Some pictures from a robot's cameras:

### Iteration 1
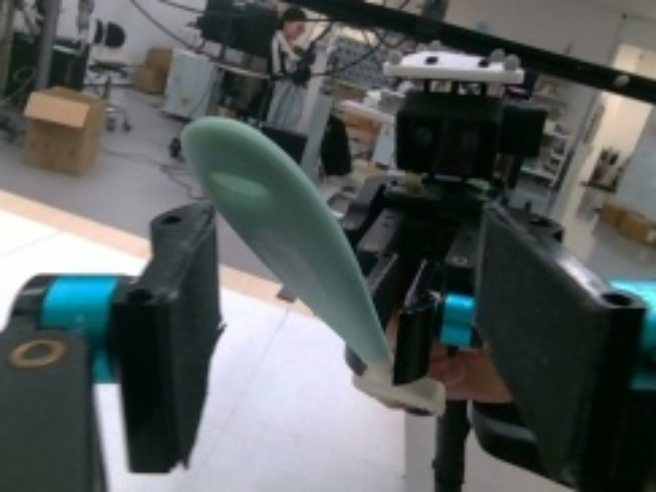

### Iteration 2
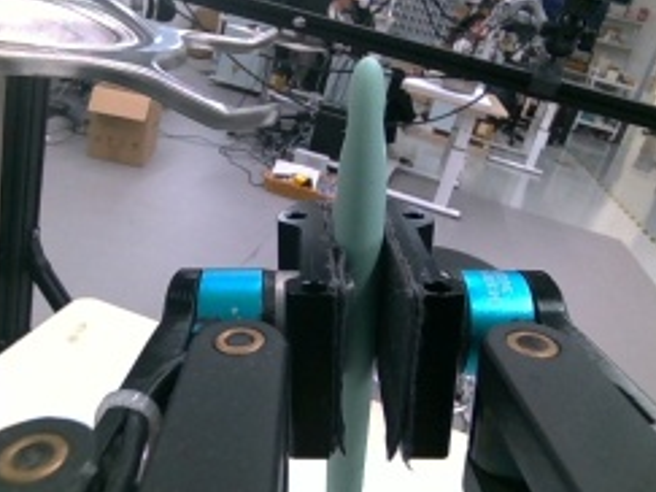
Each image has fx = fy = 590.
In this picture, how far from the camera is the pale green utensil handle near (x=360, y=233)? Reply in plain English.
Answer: Around 9.5 centimetres.
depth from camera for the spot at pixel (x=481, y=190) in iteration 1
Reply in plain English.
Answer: That's 24.4 centimetres.
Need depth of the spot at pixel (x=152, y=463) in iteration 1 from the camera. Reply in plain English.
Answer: Depth: 8.6 centimetres.
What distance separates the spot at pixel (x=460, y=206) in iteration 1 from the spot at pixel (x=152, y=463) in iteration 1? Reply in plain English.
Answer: Looks like 17.6 centimetres.
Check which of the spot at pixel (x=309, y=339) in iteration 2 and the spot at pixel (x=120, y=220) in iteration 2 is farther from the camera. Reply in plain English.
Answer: The spot at pixel (x=120, y=220) in iteration 2, it's more distant.
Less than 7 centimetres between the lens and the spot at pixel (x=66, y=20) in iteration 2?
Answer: No
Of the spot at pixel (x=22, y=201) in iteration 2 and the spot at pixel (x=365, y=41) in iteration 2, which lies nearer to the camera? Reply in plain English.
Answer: That would be the spot at pixel (x=365, y=41) in iteration 2.
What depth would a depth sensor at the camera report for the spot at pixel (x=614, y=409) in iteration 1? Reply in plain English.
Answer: 7.4 centimetres, roughly.
